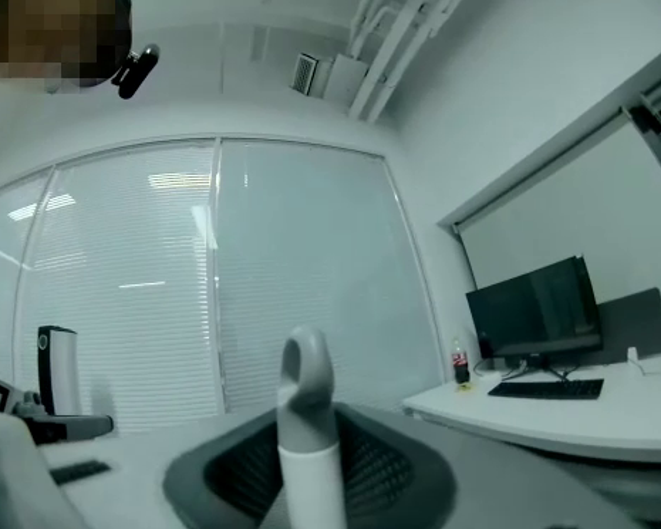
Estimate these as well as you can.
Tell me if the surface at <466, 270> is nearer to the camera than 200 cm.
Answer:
Yes.
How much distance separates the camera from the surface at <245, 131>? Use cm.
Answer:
Roughly 127.0 cm.
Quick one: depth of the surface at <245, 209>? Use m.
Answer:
I'd estimate 1.059 m.
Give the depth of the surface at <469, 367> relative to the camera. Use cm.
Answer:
About 111.4 cm.
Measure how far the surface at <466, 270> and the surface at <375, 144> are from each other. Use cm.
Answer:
About 118.0 cm apart.
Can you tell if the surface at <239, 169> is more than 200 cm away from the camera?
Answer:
No.
